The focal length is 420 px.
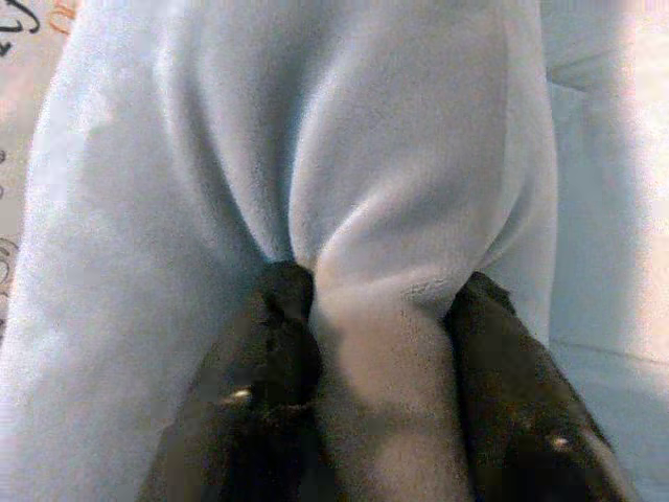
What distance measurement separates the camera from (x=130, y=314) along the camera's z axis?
93mm

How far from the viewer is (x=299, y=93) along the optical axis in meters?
0.088

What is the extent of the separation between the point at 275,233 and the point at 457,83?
0.163ft

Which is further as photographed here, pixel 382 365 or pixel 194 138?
pixel 194 138

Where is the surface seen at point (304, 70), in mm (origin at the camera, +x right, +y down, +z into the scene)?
(-6, -37, 86)

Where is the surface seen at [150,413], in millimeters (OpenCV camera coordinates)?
(-36, 32, 83)

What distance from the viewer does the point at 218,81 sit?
0.302 ft

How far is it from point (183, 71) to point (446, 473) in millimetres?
96

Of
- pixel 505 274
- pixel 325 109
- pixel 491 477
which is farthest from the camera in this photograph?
pixel 505 274

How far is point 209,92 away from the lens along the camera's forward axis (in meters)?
0.094

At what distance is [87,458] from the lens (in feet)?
0.261

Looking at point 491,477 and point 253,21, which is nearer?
point 491,477

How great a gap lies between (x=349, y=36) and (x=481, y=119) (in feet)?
0.097

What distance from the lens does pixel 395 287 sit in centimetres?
8.0

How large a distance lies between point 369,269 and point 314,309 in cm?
1.4

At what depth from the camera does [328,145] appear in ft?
0.278

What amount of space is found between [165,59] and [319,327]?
0.238 feet

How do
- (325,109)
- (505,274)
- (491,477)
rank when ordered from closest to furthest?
(491,477), (325,109), (505,274)

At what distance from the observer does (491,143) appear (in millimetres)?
81

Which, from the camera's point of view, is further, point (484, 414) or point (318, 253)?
point (318, 253)

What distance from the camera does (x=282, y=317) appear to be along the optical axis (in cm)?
7.7

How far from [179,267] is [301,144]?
0.129 ft

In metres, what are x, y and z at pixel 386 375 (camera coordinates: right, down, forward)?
(0.009, 0.022, 0.072)
